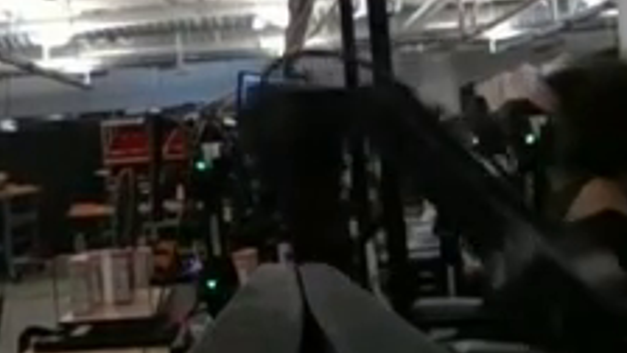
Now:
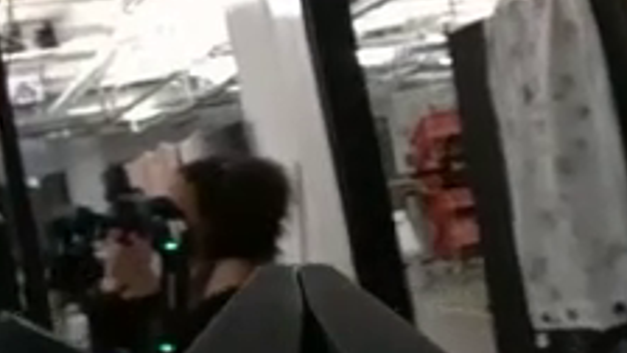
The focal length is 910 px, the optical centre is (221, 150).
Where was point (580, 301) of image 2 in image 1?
out of view
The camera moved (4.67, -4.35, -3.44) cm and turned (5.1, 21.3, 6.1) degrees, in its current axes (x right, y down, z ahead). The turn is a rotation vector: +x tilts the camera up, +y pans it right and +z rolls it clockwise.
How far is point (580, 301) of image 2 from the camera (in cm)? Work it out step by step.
Match in image 1: out of view, so can't triangulate
Depth by eye ≈ 306.6 cm
